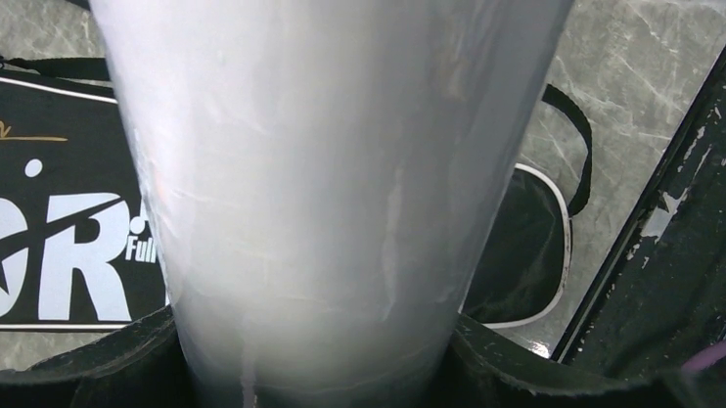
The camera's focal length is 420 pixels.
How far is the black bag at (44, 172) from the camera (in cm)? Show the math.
True size ≈ 23.0 cm
Opposite edges: (44, 60), (44, 329)
Apparent size = 329 − 60 = 269 px
Distance = focal length × true size ÷ apparent size = 420 × 23.0 ÷ 269 = 35.9 cm
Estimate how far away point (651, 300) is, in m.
0.252
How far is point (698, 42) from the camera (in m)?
0.263
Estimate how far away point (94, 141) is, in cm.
34.5
